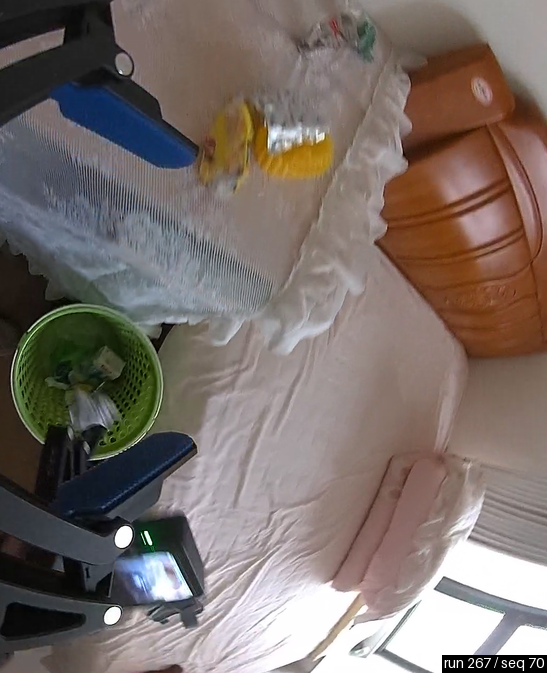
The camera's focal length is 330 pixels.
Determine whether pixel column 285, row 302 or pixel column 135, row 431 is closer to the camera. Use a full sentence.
For pixel column 285, row 302 versus pixel column 135, row 431, closer to the camera is pixel column 285, row 302.

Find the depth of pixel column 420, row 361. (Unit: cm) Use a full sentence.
From where the picture was taken, pixel column 420, row 361 is about 114.6 cm away.

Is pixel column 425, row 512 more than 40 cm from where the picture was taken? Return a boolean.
true

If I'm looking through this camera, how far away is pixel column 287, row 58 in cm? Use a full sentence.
As far as I can tell, pixel column 287, row 58 is 28.1 cm from the camera.

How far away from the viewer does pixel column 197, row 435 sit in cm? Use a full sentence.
The depth of pixel column 197, row 435 is 62.6 cm.

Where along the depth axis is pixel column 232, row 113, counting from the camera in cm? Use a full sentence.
As far as I can tell, pixel column 232, row 113 is 21.9 cm from the camera.

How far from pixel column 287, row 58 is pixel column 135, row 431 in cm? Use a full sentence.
The direct distance between pixel column 135, row 431 and pixel column 287, row 58 works out to 61.3 cm.

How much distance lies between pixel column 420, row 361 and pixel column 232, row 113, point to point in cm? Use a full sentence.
The estimated distance from pixel column 232, row 113 to pixel column 420, row 361 is 113.0 cm.

